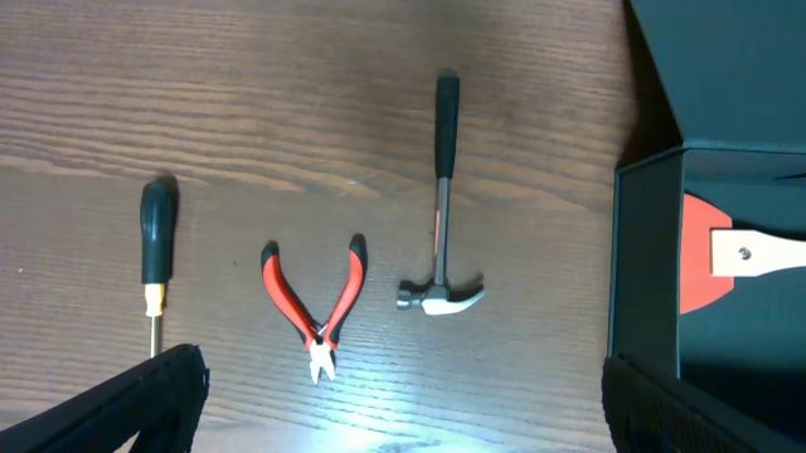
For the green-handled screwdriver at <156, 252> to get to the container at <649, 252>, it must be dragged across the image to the right.
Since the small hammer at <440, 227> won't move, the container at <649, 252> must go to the left in the image to meet it.
